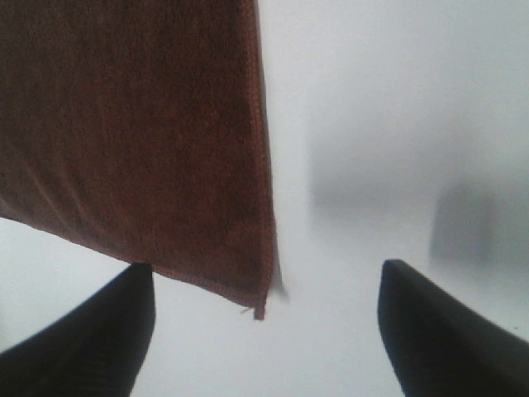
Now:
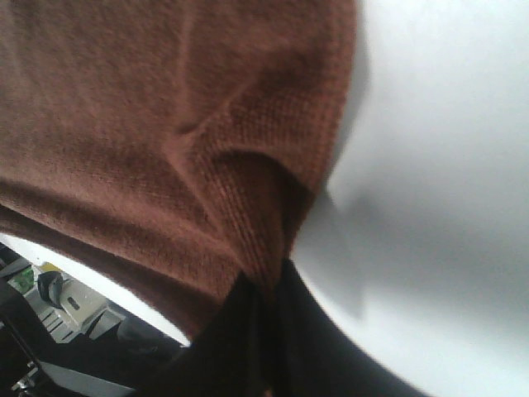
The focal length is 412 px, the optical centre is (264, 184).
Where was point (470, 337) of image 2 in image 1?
out of view
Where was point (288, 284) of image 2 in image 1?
on the gripper
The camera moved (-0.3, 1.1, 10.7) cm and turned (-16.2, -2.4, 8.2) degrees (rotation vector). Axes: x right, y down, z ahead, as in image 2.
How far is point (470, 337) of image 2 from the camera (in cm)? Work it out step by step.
Same point in image 1: out of view, so can't triangulate
Estimated depth: about 12.2 cm
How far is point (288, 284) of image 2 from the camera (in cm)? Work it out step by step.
Same point in image 1: it moves with the camera, so can't triangulate
Estimated depth: about 10.1 cm
